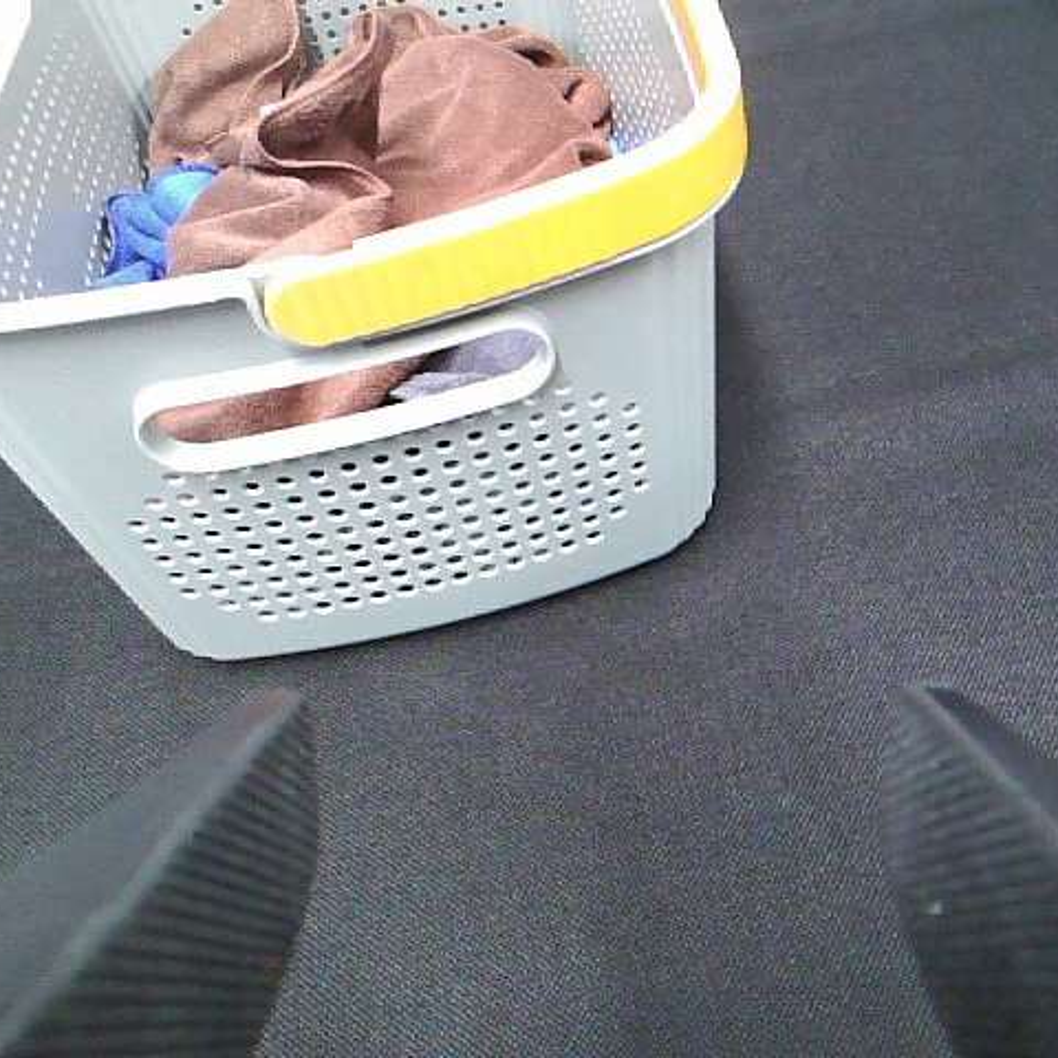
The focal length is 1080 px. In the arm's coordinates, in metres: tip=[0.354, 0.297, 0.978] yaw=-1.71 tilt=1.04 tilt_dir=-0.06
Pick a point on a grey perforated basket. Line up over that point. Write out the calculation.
Grey perforated basket: at (426, 532)
Spot straight below the gripper: below the picture
Offset right in the picture: about -0.078 m
Offset up in the picture: about 0.170 m
Picture right, in the arm's axes = (cos(yaw), sin(yaw)) = (cos(-1.71), sin(-1.71)) = (-0.139, -0.990)
Picture up, in the arm's axes = (-sin(yaw), cos(yaw)) = (0.990, -0.139)
Move = offset right * picture right + offset up * picture up = -0.078 * (-0.139, -0.990) + 0.170 * (0.990, -0.139) = (0.179, 0.054) m
Goal = tip + move = (0.354, 0.297) + (0.179, 0.054) = (0.533, 0.351) m
Length of the move = sqrt(0.179^2 + 0.054^2) = 0.187 m
Lined up before moving (within 0.02 m)? 0.187 >= 0.02, so no
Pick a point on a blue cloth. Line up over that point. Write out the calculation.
Blue cloth: at (144, 221)
Spot straight below the gripper: below the picture
Offset right in the picture: about -0.219 m
Offset up in the picture: about 0.341 m
Picture right, in the arm's axes = (cos(yaw), sin(yaw)) = (cos(-1.71), sin(-1.71)) = (-0.139, -0.990)
Picture up, in the arm's axes = (-sin(yaw), cos(yaw)) = (0.990, -0.139)
Move = offset right * picture right + offset up * picture up = -0.219 * (-0.139, -0.990) + 0.341 * (0.990, -0.139) = (0.368, 0.169) m
Goal = tip + move = (0.354, 0.297) + (0.368, 0.169) = (0.722, 0.466) m
Length of the move = sqrt(0.368^2 + 0.169^2) = 0.405 m
Lined up before moving (within 0.02 m)? 0.405 >= 0.02, so no
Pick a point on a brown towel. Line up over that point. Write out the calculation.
Brown towel: at (413, 122)
Spot straight below the gripper: below the picture
Offset right in the picture: about -0.103 m
Offset up in the picture: about 0.392 m
Picture right, in the arm's axes = (cos(yaw), sin(yaw)) = (cos(-1.71), sin(-1.71)) = (-0.139, -0.990)
Picture up, in the arm's axes = (-sin(yaw), cos(yaw)) = (0.990, -0.139)
Move = offset right * picture right + offset up * picture up = -0.103 * (-0.139, -0.990) + 0.392 * (0.990, -0.139) = (0.402, 0.047) m
Goal = tip + move = (0.354, 0.297) + (0.402, 0.047) = (0.756, 0.344) m
Length of the move = sqrt(0.402^2 + 0.047^2) = 0.405 m
Lined up before moving (within 0.02 m)? 0.405 >= 0.02, so no
